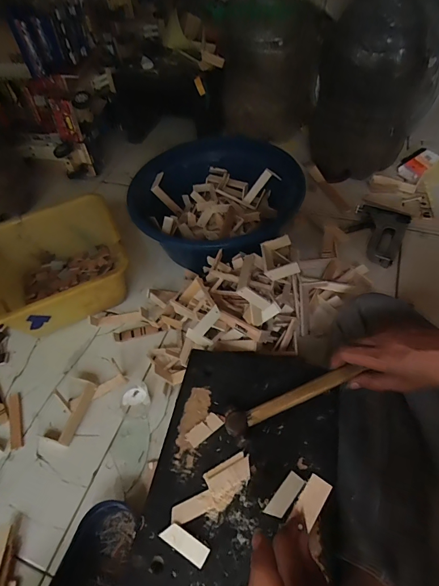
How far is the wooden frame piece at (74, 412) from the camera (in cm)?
60.5
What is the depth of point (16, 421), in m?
0.615
